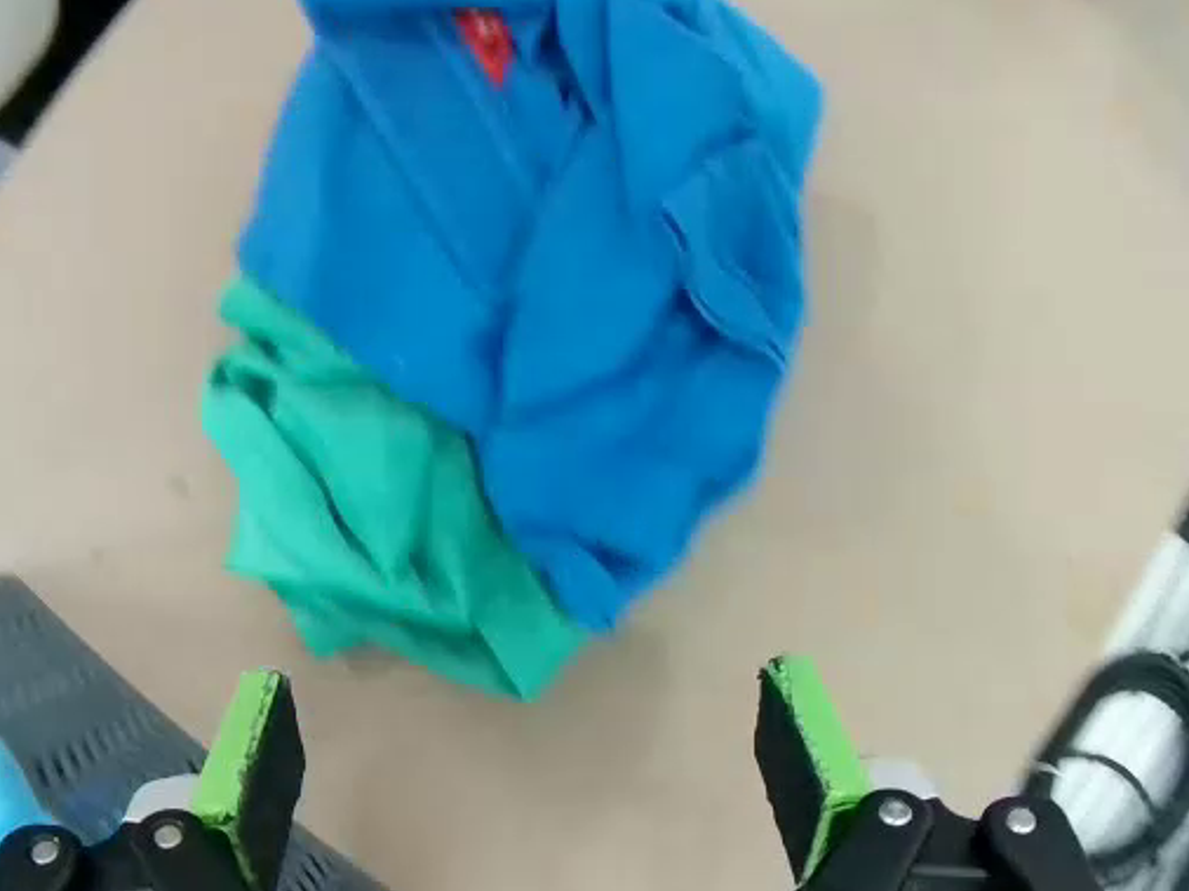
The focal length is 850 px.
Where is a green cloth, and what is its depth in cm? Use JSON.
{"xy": [367, 523], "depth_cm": 28.8}
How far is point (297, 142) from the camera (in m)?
0.280
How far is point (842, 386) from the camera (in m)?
0.359
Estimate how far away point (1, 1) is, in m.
0.411
